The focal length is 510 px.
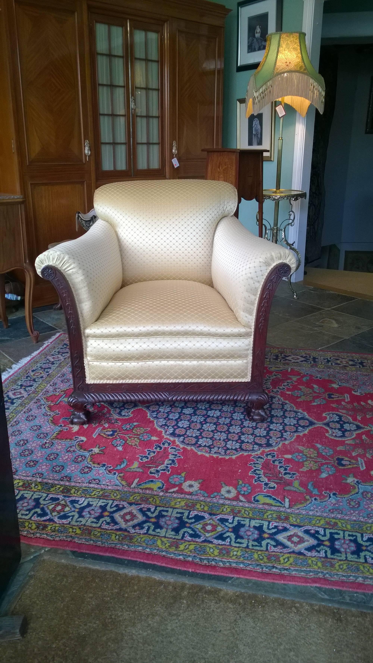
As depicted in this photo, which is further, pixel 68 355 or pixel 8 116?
pixel 8 116

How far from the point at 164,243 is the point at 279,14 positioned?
111 inches

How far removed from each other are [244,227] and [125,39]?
226 centimetres

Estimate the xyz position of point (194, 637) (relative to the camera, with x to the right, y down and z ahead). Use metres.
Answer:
(0.02, 0.70, 1.16)

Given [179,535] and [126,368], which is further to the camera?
[126,368]

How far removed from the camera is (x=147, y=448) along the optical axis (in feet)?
6.25

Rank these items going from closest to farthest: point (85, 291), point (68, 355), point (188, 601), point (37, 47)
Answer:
point (188, 601), point (85, 291), point (68, 355), point (37, 47)

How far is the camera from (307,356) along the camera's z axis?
277 cm

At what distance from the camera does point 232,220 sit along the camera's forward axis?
101 inches

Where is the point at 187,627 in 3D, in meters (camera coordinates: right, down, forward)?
(0.00, 0.69, 1.19)

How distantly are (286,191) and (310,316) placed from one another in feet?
3.41

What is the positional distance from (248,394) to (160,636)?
1.04m

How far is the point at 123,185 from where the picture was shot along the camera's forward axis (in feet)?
8.53

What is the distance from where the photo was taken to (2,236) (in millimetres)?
2801

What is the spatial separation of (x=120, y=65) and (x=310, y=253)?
3918 millimetres

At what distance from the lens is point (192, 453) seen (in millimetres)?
1877

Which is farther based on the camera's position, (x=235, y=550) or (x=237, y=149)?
(x=237, y=149)

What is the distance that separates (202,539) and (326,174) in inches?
257

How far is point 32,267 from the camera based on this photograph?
308 cm

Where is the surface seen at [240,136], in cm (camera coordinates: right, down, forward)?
(49, -178, 466)

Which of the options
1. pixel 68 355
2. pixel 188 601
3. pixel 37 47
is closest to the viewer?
pixel 188 601

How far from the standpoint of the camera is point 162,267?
254cm

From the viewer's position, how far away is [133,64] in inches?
154
